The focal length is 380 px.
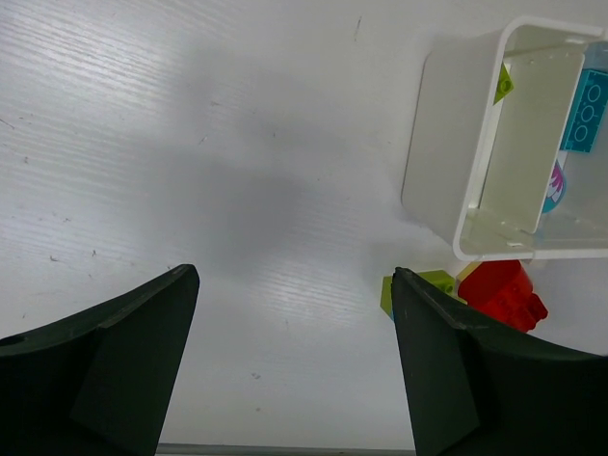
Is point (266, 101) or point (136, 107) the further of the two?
point (266, 101)

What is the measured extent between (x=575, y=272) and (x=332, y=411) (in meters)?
0.306

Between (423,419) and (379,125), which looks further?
(379,125)

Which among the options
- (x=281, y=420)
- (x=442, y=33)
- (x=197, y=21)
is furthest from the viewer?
(x=281, y=420)

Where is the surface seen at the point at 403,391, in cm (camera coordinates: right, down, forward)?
(10.7, 17.6, 40.2)

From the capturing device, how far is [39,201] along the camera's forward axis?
0.246m

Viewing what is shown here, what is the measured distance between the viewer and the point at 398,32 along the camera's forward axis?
0.274 m

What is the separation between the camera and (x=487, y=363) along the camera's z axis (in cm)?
6.7

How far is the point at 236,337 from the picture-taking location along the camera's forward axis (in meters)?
0.322

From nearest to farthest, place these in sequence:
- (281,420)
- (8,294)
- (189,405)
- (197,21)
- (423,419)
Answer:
1. (423,419)
2. (197,21)
3. (8,294)
4. (189,405)
5. (281,420)

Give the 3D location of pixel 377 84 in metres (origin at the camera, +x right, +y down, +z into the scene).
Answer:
(0.055, -0.107, 0.282)

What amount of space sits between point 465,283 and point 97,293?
31.5 cm

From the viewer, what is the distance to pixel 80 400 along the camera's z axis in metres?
0.074

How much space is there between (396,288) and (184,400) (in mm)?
269

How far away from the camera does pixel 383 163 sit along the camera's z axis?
0.305 m

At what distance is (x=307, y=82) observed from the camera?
268mm

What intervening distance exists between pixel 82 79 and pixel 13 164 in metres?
0.069

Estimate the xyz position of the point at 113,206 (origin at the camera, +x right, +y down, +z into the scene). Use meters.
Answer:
(-0.131, -0.015, 0.260)

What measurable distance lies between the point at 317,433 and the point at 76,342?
0.372 m

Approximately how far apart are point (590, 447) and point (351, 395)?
36.4cm

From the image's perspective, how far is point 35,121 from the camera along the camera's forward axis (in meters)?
0.231

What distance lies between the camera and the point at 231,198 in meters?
0.281

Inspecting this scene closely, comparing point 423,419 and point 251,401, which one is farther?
point 251,401
